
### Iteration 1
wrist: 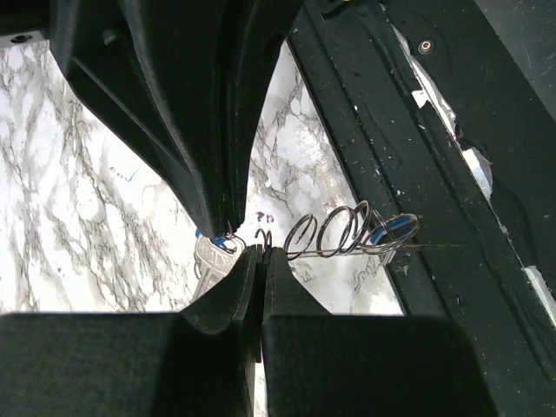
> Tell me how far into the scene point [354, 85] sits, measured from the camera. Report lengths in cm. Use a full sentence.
Point [354, 85] sits 31.6 cm from the camera.
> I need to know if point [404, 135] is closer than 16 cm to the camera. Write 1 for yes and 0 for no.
0
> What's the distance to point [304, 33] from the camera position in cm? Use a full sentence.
The z-distance from the camera to point [304, 33] is 34.5 cm.
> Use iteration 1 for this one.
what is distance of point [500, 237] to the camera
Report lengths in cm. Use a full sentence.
Point [500, 237] appears at a camera distance of 25.4 cm.
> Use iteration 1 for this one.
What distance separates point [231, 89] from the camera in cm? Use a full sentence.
The distance from the camera to point [231, 89] is 9.4 cm.

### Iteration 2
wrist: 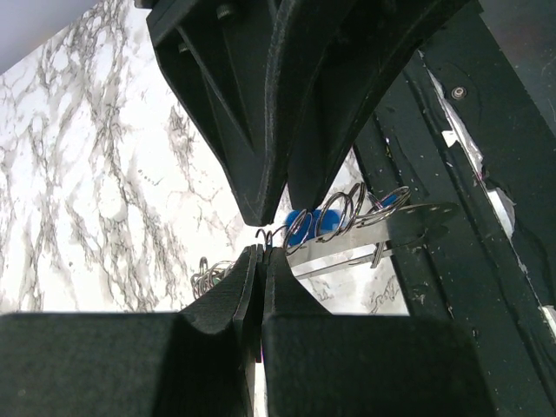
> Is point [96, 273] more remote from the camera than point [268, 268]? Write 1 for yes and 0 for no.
1
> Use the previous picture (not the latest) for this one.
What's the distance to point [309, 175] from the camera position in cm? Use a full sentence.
Relative to the camera, point [309, 175] sits at a depth of 32.4 cm.
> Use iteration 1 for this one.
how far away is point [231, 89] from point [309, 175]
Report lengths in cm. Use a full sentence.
A string stretched from point [309, 175] to point [231, 89] would measure 23.4 cm.
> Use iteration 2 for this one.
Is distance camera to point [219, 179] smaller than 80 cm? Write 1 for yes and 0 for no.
1
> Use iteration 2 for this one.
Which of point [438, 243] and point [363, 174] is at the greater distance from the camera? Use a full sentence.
Between point [438, 243] and point [363, 174], the more distant from the lens is point [363, 174].
